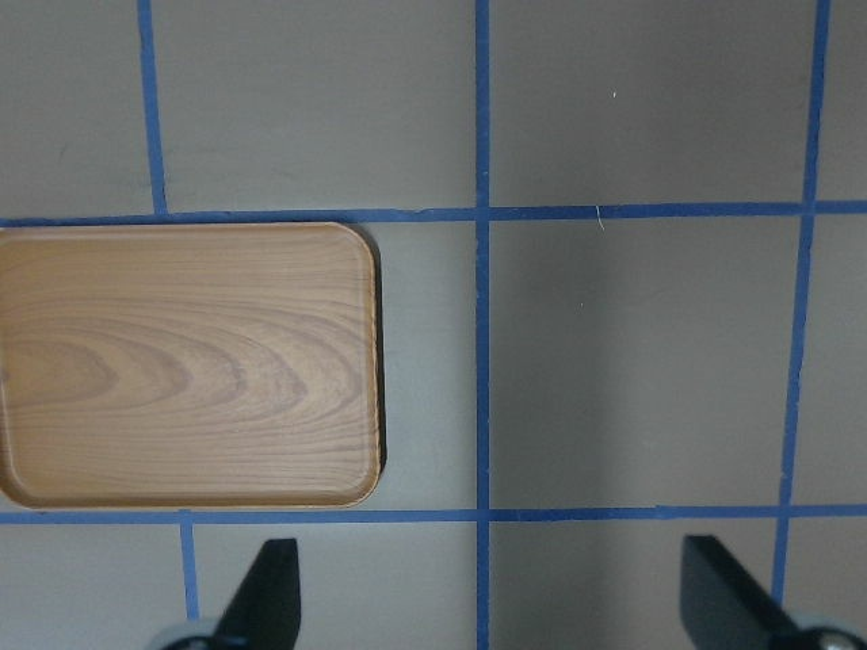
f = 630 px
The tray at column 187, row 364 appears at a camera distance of 19 in.
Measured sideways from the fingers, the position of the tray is 8 in left.
